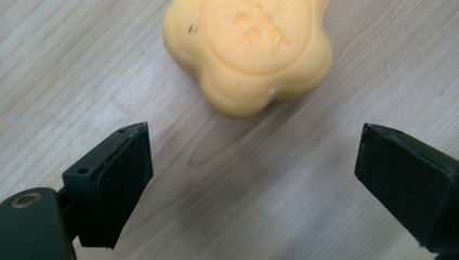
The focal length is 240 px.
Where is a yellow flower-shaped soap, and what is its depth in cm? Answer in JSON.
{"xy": [250, 44], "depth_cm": 7.5}
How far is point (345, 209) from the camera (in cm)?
12.0
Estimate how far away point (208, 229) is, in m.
0.118
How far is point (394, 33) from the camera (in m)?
0.115
